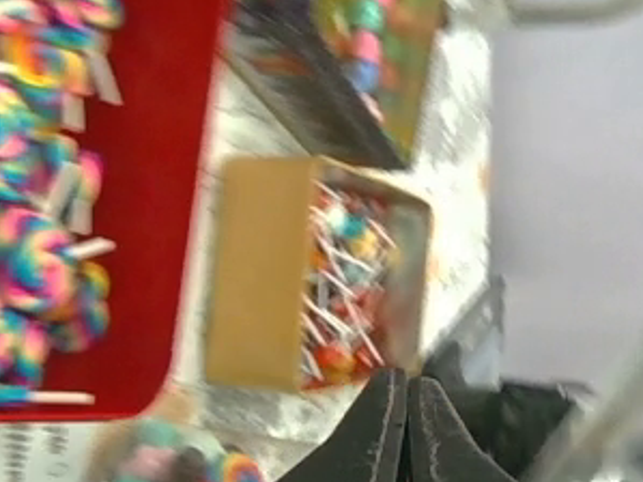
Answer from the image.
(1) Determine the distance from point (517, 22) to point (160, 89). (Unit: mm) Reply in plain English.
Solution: 459mm or so.
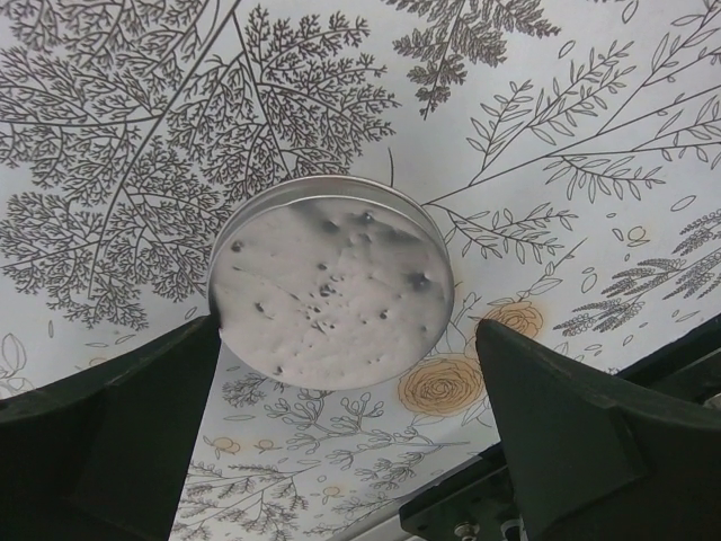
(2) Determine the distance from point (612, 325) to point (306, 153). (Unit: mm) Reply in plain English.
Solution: 141mm or so.
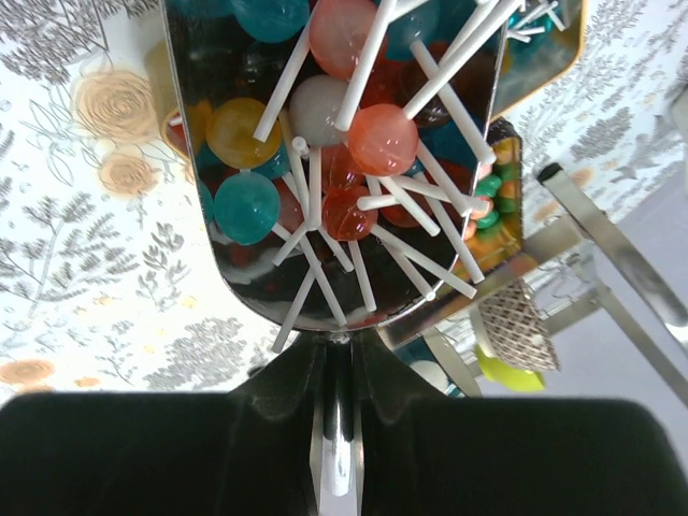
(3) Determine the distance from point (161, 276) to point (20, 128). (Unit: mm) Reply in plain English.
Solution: 139mm or so.
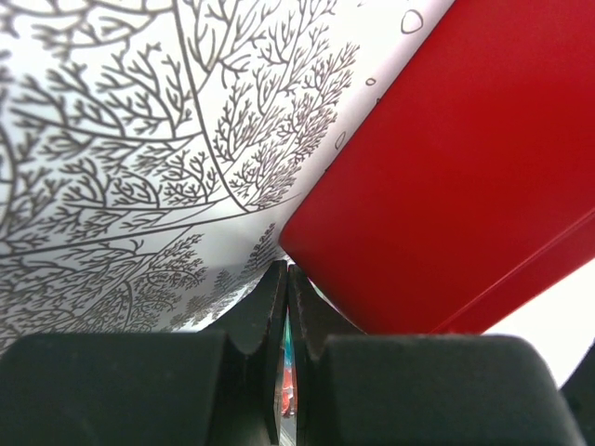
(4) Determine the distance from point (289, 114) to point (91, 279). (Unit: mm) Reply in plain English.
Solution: 47mm or so.
